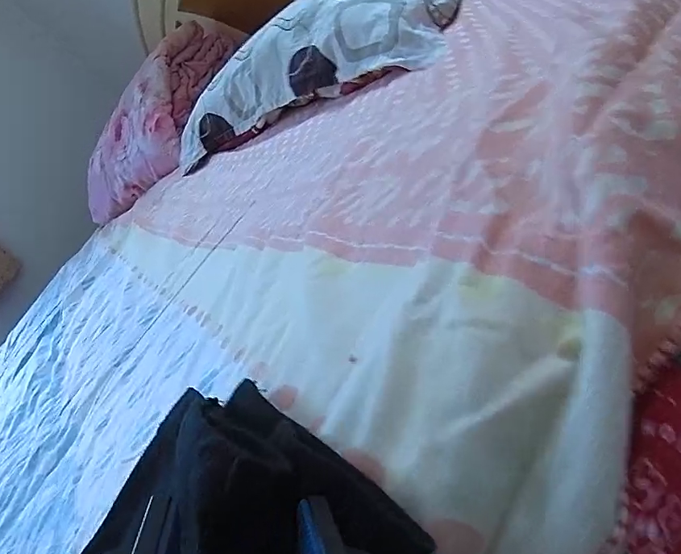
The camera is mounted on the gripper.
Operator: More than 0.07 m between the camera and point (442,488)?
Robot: Yes
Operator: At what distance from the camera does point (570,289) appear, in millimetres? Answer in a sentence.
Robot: The distance between the lens and point (570,289) is 123 mm.
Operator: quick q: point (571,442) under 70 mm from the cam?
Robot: No
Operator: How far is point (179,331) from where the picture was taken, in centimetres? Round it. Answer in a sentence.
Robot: From the lens, point (179,331) is about 37 cm away.
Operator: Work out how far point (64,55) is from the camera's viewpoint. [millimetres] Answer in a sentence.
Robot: The distance from the camera to point (64,55) is 2068 mm.
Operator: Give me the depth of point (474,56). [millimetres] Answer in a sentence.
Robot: The depth of point (474,56) is 357 mm.
